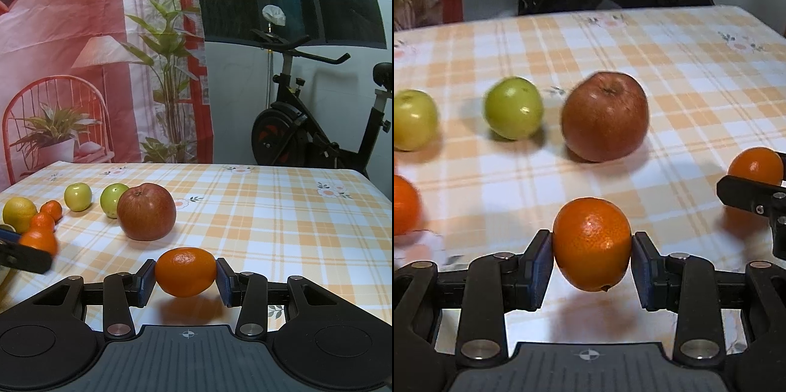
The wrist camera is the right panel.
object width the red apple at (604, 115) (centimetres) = 6.2
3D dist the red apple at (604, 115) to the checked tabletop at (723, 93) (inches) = 6.9
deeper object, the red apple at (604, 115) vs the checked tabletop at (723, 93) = checked tabletop
